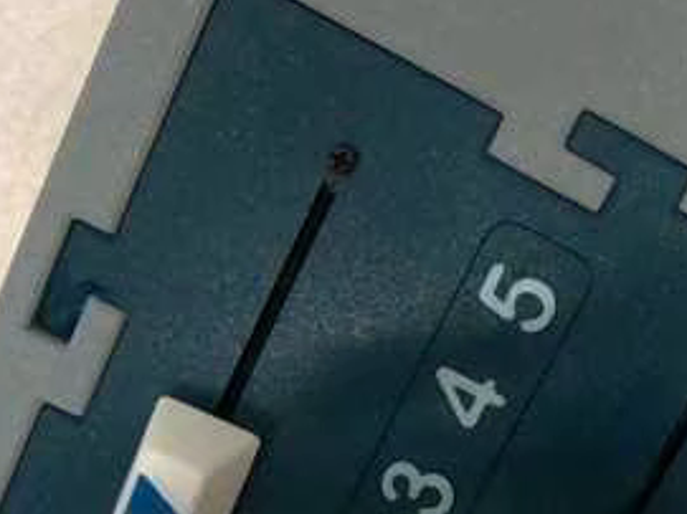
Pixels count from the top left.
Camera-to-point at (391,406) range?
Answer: 15.0 centimetres.
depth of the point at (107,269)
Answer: 15.5 centimetres.
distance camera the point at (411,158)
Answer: 14.5 centimetres.
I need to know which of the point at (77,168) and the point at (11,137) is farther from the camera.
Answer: The point at (11,137).
